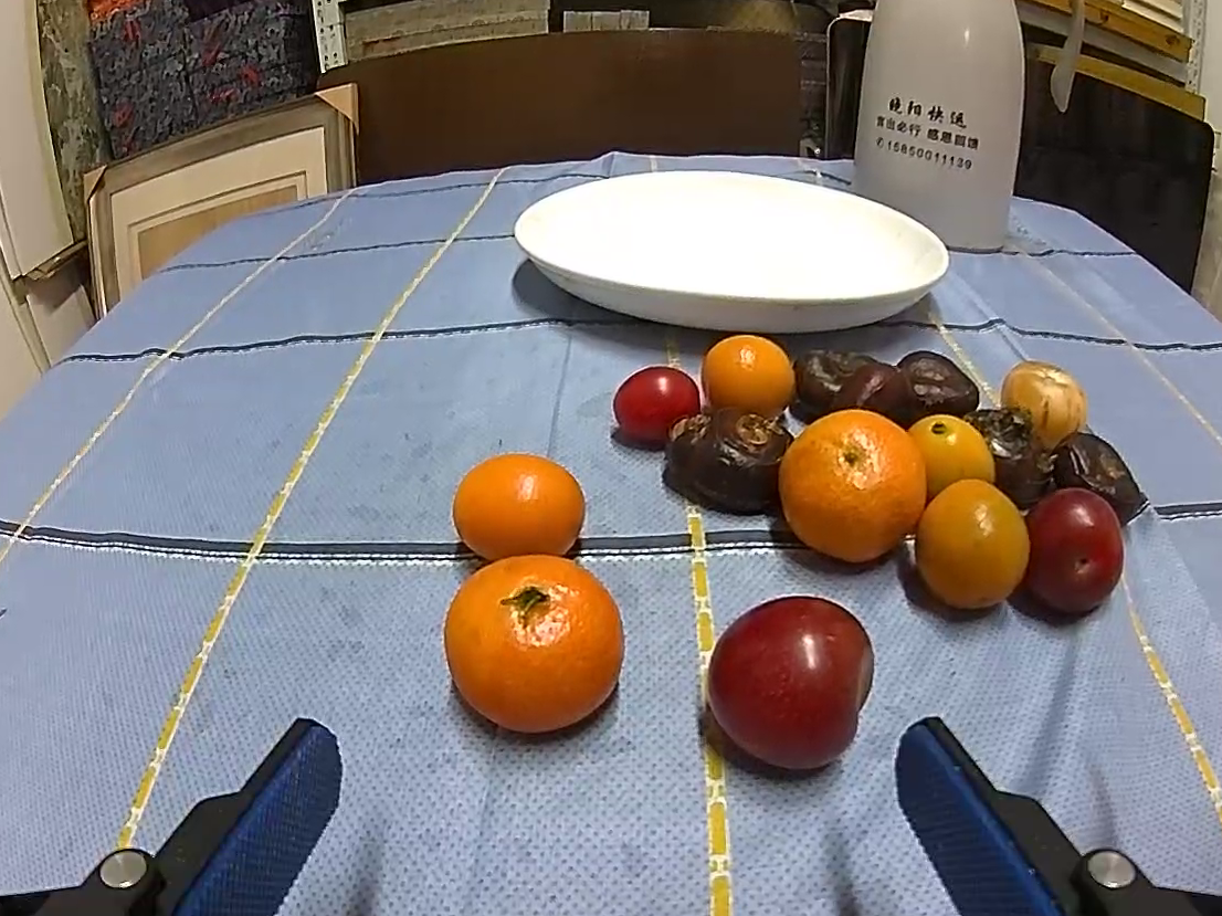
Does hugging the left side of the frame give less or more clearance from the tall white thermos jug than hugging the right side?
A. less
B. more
B
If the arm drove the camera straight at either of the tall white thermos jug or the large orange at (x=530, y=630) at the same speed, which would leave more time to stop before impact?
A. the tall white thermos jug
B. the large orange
A
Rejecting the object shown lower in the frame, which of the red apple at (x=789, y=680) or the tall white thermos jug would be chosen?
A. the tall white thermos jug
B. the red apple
A
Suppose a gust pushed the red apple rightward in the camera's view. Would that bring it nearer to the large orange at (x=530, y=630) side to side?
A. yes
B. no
B
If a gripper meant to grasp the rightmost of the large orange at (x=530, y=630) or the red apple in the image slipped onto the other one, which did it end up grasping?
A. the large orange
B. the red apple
A
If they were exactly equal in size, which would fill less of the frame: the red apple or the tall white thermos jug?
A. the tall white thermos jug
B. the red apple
A
